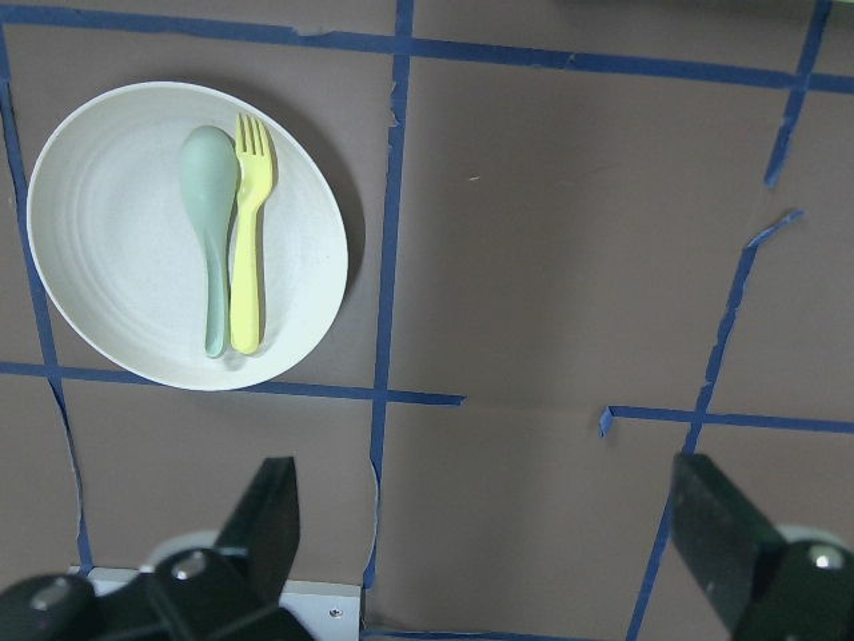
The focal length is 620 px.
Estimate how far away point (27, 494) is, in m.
0.500
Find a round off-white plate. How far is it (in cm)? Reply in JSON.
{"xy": [114, 246], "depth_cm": 41.0}
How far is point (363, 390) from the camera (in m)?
0.460
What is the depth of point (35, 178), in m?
0.372
